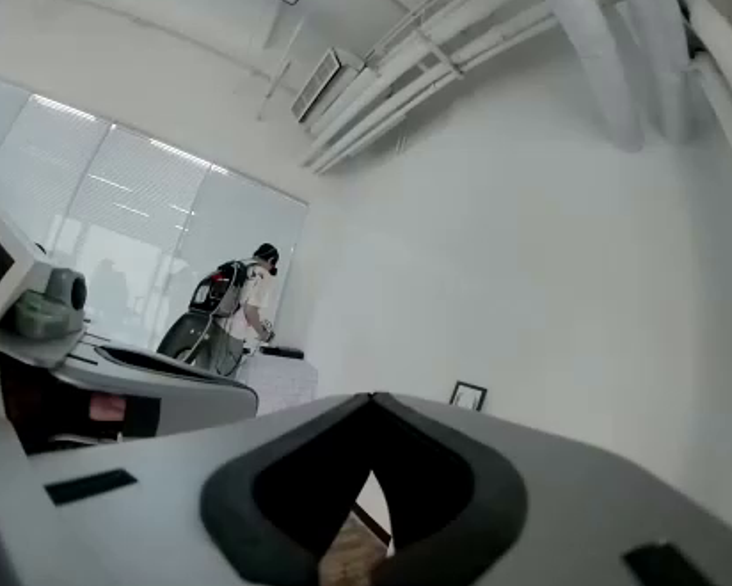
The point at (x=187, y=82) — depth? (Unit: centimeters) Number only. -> 194.6
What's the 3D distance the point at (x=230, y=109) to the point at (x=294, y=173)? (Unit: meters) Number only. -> 0.959
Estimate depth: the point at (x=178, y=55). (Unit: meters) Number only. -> 1.846
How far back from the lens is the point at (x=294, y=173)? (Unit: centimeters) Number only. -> 260.8
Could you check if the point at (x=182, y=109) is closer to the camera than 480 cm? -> Yes
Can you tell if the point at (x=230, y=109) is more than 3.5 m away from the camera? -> No
